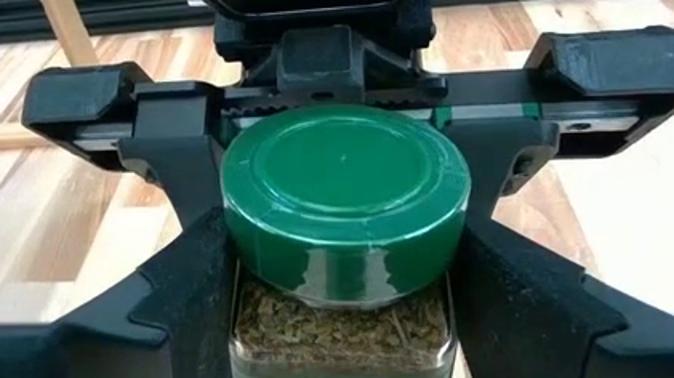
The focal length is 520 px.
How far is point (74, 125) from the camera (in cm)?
15.3
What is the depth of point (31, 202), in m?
0.335
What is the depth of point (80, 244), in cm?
30.2
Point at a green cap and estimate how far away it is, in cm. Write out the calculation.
Position in the image: (345, 175)
Edge pixels: (226, 206), (465, 206)
Size in the image = 465 - 226 = 239 px
Real size ≈ 3.9 cm
Distance = focal length × real size / size in the image = 520 × 3.9 / 239 = 8.5 cm
